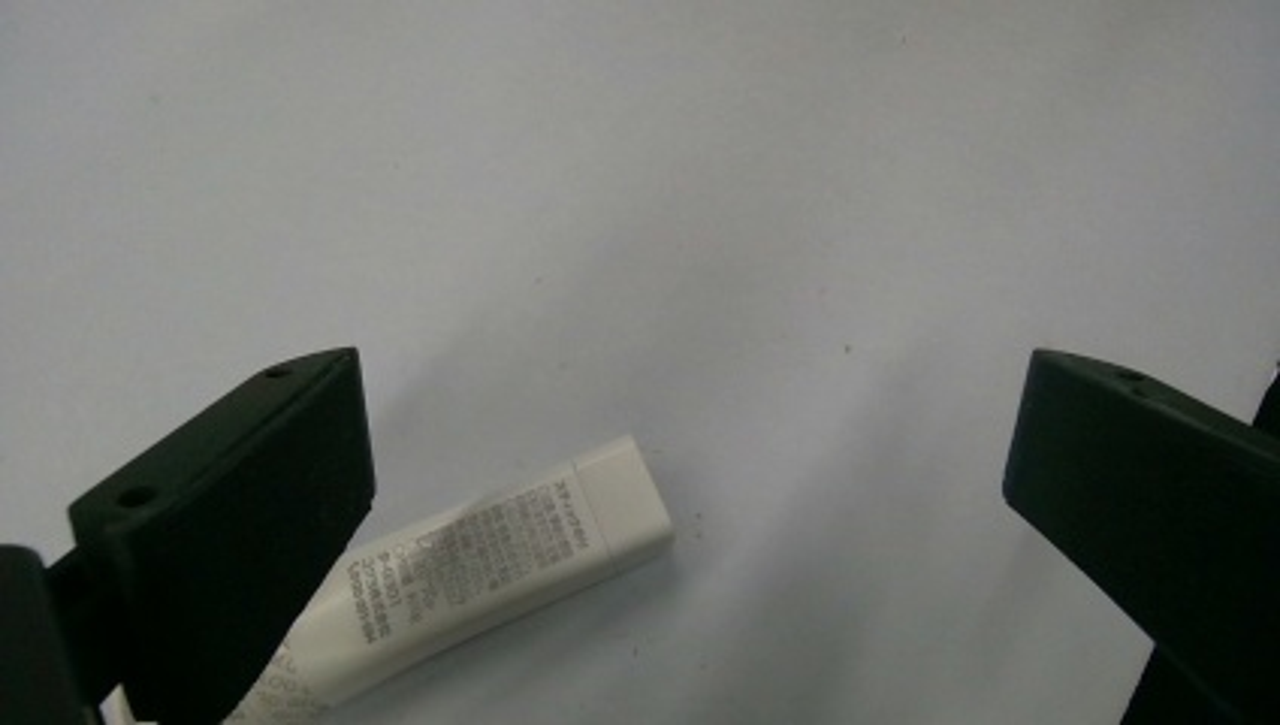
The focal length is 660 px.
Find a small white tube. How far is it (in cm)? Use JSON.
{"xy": [496, 557], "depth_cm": 10.9}
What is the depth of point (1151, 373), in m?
0.14
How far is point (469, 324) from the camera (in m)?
0.15
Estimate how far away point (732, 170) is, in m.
0.16
